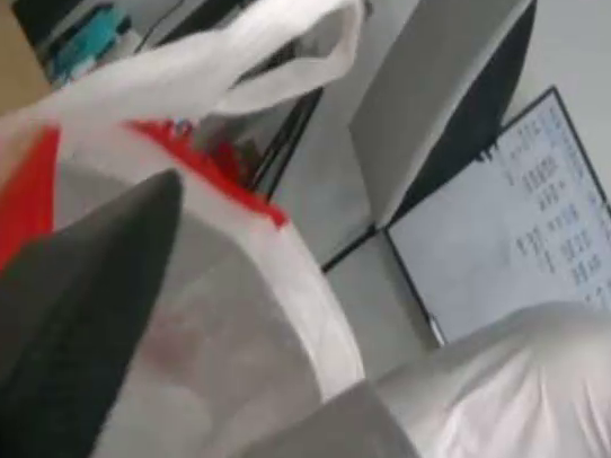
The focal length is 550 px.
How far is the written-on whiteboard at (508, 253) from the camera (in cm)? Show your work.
Actual span: about 86.5 cm
Opposite edges: (419, 293), (609, 208)
Span in the image = sqrt((609 - 419)^2 + (293 - 208)^2) = 208 px
Depth = focal length * actual span / span in the image = 550 * 86.5 / 208 = 228.7 cm
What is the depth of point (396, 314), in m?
2.805
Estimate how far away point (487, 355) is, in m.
1.066
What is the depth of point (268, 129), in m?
2.513
